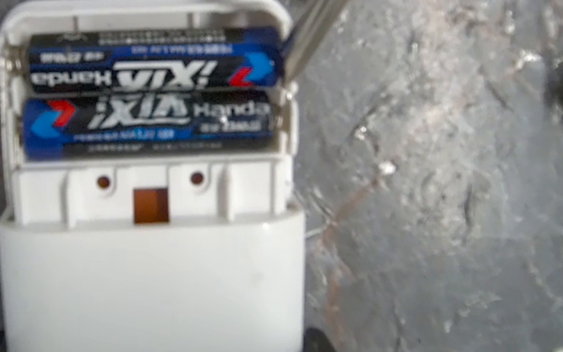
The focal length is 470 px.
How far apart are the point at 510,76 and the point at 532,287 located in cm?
4.2

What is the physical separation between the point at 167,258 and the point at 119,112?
0.024 metres

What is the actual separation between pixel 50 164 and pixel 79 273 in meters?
0.018

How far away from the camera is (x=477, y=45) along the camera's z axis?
0.330 feet

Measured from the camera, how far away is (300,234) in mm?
86

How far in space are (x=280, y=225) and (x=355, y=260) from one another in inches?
1.17

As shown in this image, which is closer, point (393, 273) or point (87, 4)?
point (87, 4)

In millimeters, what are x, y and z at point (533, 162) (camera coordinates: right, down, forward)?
(48, -4, 110)

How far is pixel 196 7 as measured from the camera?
0.254ft

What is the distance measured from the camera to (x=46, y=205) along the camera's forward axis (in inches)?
2.85

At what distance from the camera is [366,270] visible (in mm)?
108

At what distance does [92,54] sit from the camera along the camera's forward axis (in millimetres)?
69

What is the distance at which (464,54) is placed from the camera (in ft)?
0.329

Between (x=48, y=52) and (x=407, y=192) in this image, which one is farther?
(x=407, y=192)

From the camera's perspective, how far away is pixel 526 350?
0.403 ft

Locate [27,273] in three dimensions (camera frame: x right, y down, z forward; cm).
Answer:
(-4.2, 1.5, 7.3)

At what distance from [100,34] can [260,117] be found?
0.099 ft

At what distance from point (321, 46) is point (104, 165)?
4.7 cm

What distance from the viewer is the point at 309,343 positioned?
0.097m

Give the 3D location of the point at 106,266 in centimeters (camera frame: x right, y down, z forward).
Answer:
(-2.9, 1.4, 7.5)
